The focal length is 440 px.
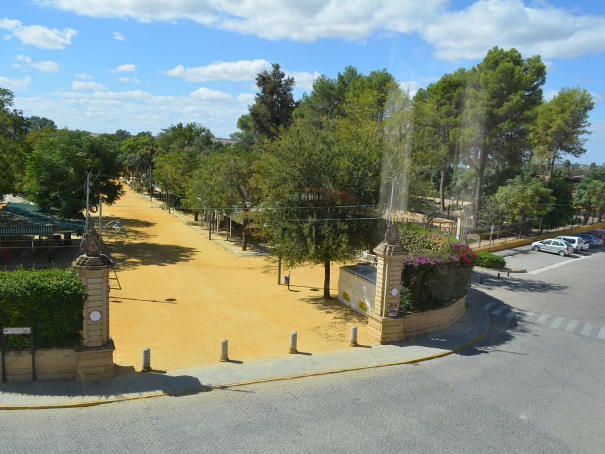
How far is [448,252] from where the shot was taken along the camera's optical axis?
723 inches

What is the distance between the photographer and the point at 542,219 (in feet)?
146

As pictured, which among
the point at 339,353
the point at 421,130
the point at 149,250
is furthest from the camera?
the point at 421,130

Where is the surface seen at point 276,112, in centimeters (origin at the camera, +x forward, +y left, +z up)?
(5767, 340, 1502)

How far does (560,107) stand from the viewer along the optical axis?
4618 cm

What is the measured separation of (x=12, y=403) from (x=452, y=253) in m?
15.9

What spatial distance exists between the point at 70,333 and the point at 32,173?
71.2 feet

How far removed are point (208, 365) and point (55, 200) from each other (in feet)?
70.2

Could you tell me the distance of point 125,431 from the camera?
9.40m

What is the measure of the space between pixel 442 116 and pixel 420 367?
125 ft

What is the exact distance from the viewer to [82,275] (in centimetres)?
1136

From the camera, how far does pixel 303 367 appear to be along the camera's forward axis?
520 inches

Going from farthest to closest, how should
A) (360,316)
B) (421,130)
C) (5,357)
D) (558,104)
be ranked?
(558,104)
(421,130)
(360,316)
(5,357)

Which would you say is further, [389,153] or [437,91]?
[437,91]

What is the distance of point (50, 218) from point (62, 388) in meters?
19.1

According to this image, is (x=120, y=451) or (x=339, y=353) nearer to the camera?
(x=120, y=451)

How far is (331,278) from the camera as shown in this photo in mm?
26150

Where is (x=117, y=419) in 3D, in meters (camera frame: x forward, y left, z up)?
(9.86, 4.18, -4.35)

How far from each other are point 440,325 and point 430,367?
3916mm

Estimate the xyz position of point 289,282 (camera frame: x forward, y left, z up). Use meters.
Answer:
(23.79, 0.72, -3.01)

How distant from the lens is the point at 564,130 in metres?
45.6

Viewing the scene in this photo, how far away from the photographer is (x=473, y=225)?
4318 cm

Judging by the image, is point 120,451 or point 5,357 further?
point 5,357
